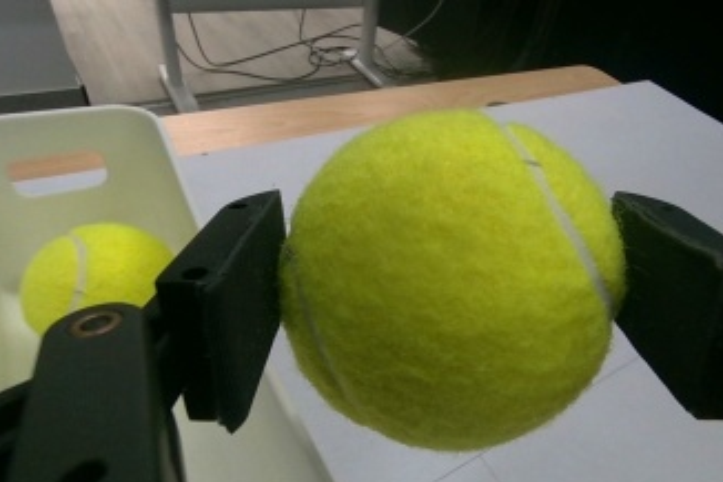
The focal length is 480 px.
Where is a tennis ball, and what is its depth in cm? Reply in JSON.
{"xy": [451, 274], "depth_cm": 7.7}
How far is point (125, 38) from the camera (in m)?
1.981
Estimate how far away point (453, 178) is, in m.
0.080
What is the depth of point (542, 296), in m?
0.079
